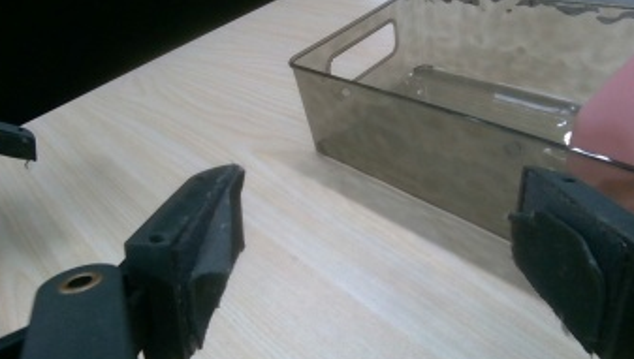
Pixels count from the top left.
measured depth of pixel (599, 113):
17.0 centimeters
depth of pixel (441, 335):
19.4 centimeters
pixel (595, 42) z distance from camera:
26.8 centimeters
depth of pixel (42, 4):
83.7 centimeters
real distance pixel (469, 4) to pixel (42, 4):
87.9 centimeters
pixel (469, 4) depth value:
31.5 centimeters
